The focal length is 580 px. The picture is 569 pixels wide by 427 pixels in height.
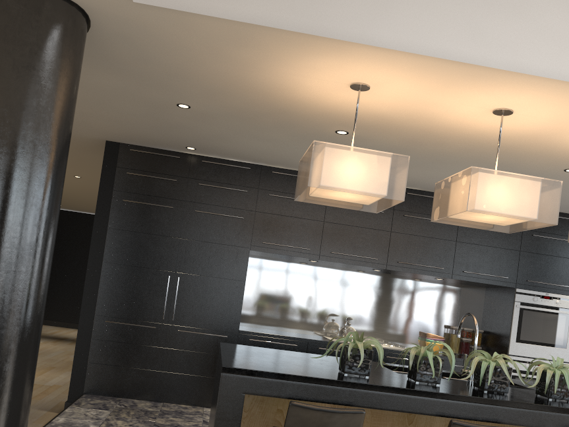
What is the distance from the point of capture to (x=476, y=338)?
347 cm

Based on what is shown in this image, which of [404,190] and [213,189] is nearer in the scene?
[404,190]

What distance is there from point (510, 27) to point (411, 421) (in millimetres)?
2232

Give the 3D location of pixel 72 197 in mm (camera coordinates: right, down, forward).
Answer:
(-3980, -305, 10985)

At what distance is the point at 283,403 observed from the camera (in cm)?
329

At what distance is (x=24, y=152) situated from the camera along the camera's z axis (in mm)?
2800

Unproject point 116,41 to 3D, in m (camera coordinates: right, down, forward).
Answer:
(-0.95, -0.97, 3.40)

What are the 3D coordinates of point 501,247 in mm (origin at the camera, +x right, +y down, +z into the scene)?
(2313, 361, 6226)

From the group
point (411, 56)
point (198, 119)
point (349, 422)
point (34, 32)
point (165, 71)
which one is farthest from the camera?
point (198, 119)

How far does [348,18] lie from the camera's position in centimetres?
301

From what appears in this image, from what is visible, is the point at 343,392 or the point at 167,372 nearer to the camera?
the point at 343,392

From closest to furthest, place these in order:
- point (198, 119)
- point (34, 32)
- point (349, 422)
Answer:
1. point (349, 422)
2. point (34, 32)
3. point (198, 119)

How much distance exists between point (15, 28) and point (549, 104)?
9.46ft

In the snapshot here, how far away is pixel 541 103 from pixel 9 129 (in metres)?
2.88

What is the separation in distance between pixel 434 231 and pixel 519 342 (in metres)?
1.50

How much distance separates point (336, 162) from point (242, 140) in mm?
2126

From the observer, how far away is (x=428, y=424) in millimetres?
3375

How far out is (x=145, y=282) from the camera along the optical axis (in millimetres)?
5736

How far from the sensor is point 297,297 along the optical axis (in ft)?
21.6

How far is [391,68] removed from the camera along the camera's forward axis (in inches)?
128

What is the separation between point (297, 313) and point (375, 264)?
1.14 metres

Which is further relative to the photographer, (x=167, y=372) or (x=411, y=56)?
(x=167, y=372)

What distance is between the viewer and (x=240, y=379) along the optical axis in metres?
2.72
